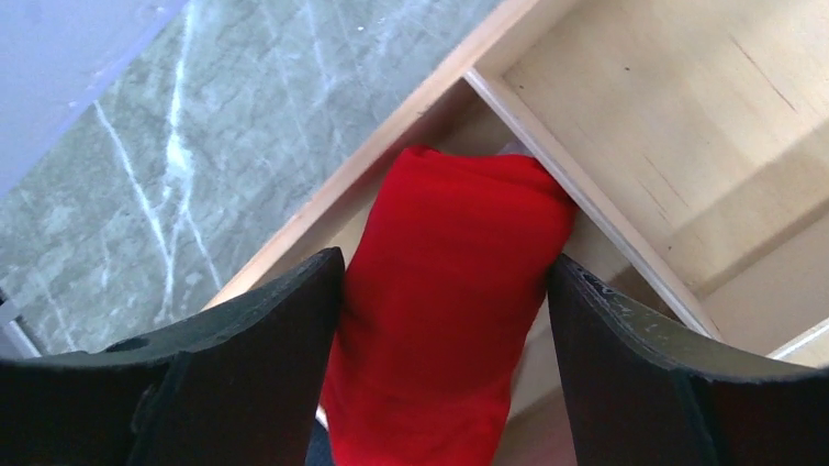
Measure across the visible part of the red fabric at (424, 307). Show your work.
Real size ~ 5.3 cm
Opposite edges: (345, 281), (523, 341)
Size in pixels = sqrt((523 - 345)**2 + (341 - 281)**2) = 188 px
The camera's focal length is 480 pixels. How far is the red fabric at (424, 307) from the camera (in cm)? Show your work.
Distance from the camera = focal length * real size / size in pixels = 480 * 5.3 / 188 = 13.5 cm
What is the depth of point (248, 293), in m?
0.103
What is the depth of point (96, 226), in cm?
22.1
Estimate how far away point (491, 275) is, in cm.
12.7
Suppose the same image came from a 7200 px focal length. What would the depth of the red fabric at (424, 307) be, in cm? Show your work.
Distance from the camera = focal length * real size / size in pixels = 7200 * 5.3 / 188 = 203.0 cm
